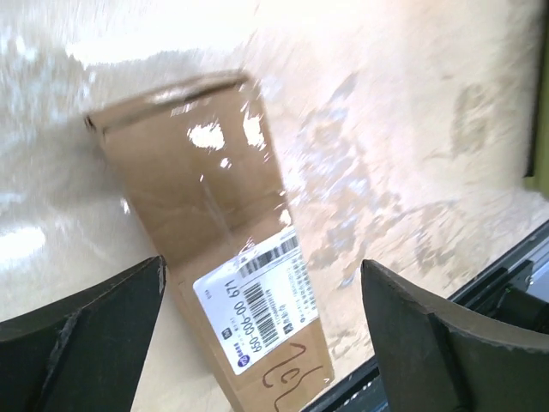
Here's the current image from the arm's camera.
Tell me the move, in the camera's own directions (left/right, up/down, forward/back), that brings the white label @ (256,299) to where the box @ (187,145) is.
Answer:
25 millimeters to the left, 79 millimeters up, 50 millimeters back.
Is the white label narrow enough to be grasped by fingers that can open only to 30 millimeters? True or false?
Answer:
False.
